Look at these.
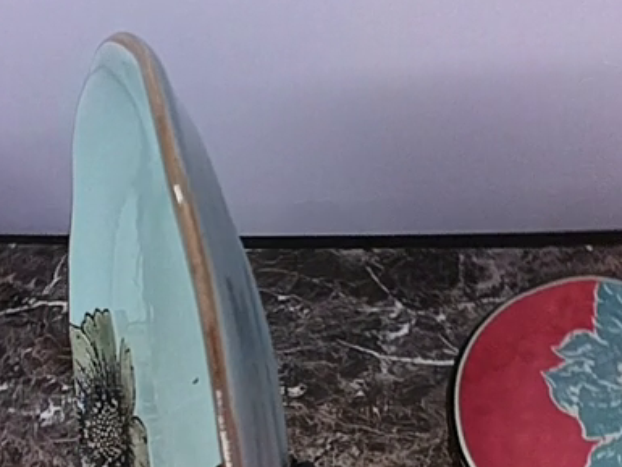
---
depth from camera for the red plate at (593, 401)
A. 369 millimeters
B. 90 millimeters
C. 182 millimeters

A.

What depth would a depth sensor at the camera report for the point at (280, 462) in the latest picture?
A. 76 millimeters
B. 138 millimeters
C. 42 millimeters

A.

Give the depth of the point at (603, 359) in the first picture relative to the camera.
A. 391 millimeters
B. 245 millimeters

A.

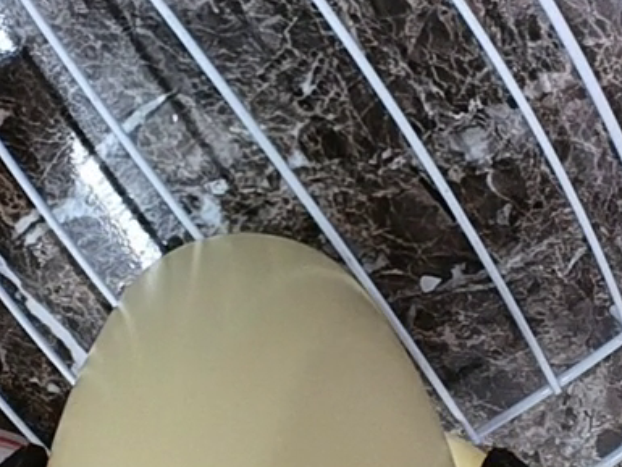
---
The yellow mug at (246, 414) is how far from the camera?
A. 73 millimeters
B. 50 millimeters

A.

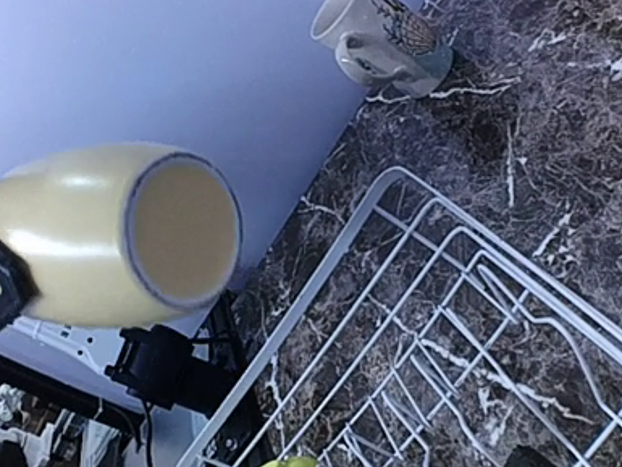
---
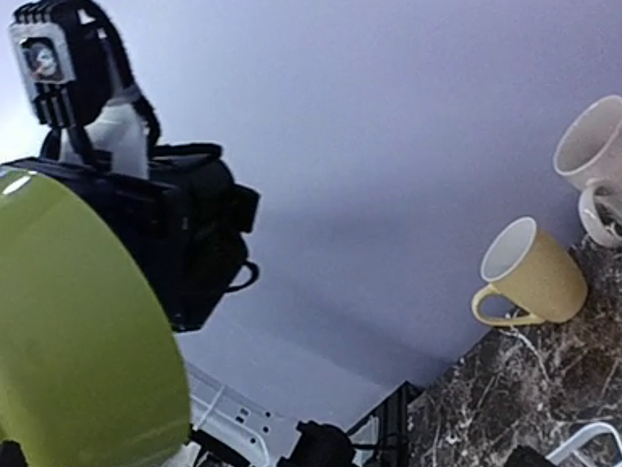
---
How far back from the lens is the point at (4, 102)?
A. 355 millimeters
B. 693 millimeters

B.

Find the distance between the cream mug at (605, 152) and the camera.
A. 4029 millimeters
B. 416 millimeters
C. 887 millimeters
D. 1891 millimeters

B.

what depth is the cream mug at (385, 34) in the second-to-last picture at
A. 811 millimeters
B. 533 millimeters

B.

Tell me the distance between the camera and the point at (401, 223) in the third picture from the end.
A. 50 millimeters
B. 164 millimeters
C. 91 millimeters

B.

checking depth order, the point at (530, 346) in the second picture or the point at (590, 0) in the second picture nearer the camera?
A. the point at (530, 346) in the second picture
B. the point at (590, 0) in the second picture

B.

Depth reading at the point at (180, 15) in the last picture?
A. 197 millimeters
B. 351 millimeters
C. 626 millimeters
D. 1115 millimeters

C.

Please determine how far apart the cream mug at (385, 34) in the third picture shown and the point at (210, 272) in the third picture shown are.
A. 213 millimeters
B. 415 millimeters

B.

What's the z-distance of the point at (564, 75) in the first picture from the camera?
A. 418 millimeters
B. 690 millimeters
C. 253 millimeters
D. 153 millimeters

A.

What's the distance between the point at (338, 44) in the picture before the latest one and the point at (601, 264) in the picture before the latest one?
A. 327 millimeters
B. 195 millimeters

A.

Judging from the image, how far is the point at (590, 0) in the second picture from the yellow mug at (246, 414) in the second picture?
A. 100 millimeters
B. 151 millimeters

B.

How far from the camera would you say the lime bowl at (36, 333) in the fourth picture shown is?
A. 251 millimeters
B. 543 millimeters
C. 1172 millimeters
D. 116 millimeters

D.

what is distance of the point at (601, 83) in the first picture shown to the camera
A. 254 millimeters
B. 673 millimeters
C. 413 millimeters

C.

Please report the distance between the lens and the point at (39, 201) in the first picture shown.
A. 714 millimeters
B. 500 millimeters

A.

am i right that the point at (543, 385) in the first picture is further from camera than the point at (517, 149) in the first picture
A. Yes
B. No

B.

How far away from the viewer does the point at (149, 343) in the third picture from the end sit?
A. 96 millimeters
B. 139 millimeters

A.

